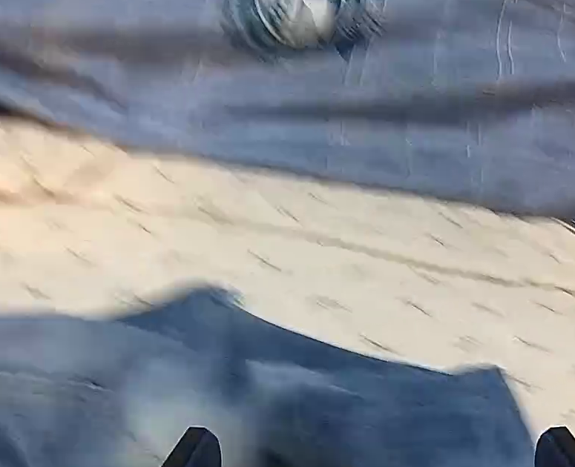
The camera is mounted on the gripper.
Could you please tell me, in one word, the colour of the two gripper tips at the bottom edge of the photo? Black
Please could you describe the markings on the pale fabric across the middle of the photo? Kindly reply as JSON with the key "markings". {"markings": "small scattered dashes"}
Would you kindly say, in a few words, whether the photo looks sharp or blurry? Blurry, with visible motion blur
Find the distance between the cream quilt near <376, 262> and the camera. 14.7 inches
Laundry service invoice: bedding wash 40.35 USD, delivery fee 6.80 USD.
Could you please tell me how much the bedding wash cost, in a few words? 40.35 USD
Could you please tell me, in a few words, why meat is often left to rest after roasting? To help it keep its juices
The gathered rosette near <295, 9> is how far from the camera? 15.9 inches
